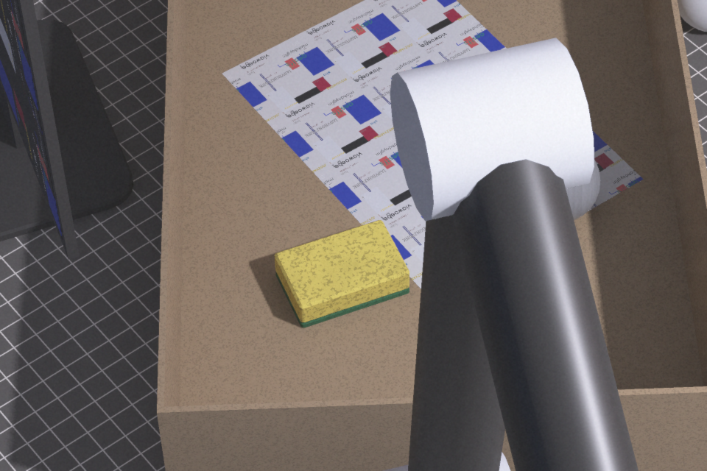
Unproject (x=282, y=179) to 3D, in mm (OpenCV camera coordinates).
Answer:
(-57, -45, 1821)

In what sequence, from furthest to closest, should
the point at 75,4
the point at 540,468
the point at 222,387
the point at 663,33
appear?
the point at 75,4 → the point at 663,33 → the point at 222,387 → the point at 540,468

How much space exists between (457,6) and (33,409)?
0.527 meters

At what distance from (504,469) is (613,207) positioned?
404mm

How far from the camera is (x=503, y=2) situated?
1.943 m

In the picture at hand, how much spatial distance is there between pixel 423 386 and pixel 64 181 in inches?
13.79

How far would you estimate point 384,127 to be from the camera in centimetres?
185.4

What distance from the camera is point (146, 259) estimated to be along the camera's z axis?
5.825ft

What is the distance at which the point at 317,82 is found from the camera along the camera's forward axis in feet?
6.194

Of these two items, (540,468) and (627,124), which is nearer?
(540,468)

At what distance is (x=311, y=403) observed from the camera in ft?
5.051

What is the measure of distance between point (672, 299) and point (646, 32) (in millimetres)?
286

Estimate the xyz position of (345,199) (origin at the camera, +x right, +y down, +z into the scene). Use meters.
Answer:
(-0.007, -0.028, 1.806)

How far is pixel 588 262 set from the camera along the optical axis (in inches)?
69.35

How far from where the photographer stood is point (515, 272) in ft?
3.500

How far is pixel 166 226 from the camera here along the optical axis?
5.383 feet

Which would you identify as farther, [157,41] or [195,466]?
[157,41]

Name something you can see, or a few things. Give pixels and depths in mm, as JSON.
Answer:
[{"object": "sponge", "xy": [342, 273], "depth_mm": 1724}]
